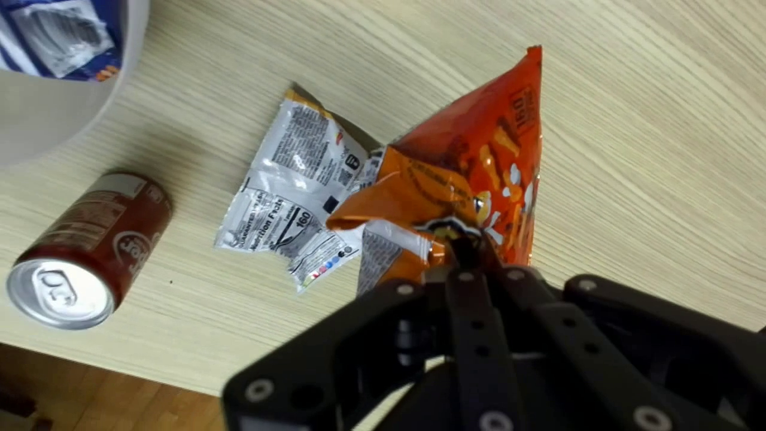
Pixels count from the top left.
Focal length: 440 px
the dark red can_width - 58 millimeters
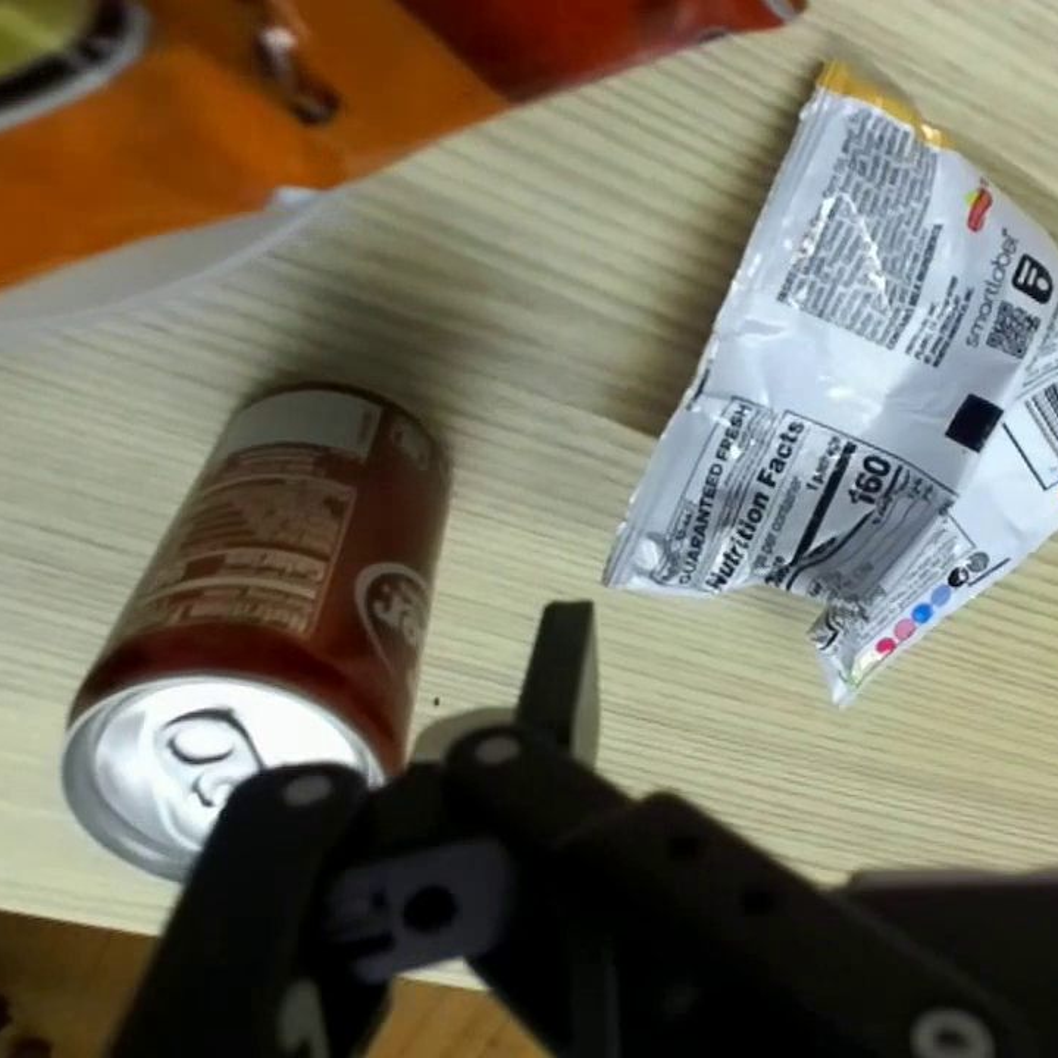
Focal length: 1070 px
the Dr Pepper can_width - 56 millimeters
